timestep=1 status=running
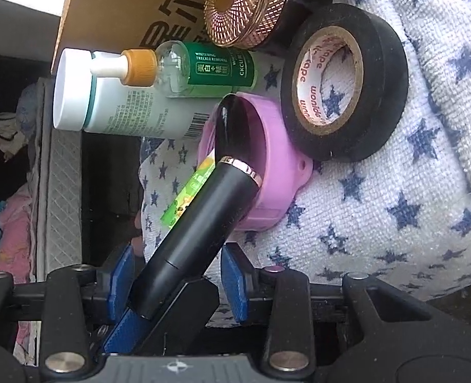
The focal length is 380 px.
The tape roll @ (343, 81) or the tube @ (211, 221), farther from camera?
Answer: tape roll
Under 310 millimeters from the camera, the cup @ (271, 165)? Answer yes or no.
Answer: Yes.
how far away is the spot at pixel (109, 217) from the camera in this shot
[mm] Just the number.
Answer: 1955
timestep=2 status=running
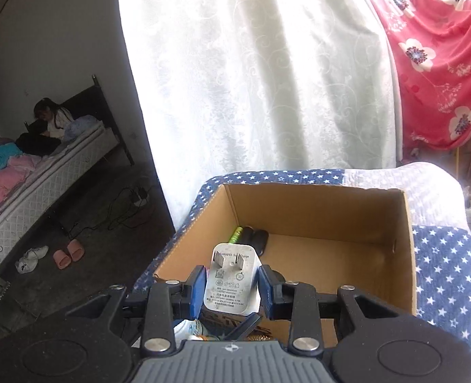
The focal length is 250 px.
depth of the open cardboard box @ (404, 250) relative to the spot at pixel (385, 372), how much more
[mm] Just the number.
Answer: 215
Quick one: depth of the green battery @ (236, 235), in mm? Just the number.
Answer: 458
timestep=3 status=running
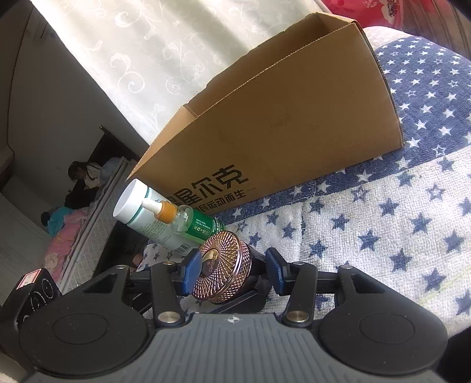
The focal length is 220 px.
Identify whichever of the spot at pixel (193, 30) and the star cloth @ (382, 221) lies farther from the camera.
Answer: spot at pixel (193, 30)
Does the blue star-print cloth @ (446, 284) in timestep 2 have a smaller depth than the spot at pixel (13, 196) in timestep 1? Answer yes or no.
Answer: Yes.
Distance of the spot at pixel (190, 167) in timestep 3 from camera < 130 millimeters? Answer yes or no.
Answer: No.
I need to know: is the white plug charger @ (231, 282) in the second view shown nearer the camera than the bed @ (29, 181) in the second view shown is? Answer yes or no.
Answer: Yes.
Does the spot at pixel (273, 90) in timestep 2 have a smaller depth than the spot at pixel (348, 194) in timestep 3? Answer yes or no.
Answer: No.
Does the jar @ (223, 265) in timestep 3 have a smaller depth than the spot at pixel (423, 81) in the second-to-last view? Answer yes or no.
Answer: Yes.
